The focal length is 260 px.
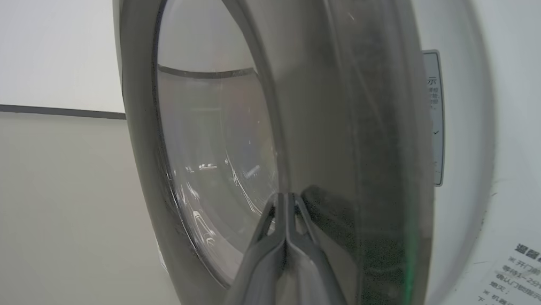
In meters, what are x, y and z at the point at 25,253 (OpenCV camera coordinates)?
(-0.645, 0.266, 0.661)

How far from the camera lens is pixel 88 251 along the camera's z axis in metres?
0.708

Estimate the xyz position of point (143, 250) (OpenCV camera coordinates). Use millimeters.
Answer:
(-365, 281, 738)

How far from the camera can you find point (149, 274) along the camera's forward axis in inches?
26.46

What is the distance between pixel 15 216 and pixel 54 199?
0.373 ft

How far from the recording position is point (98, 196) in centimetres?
91.4

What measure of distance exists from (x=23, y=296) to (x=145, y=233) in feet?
0.995

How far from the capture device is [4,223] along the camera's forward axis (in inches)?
29.09

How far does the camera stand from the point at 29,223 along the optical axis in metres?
0.754

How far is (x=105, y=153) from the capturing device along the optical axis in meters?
1.182

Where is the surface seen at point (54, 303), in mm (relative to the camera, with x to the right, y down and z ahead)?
(-484, 337, 559)

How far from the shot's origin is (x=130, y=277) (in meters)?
0.653

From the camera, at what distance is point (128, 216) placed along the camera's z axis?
85.0cm

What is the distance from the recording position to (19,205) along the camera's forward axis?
0.813 meters
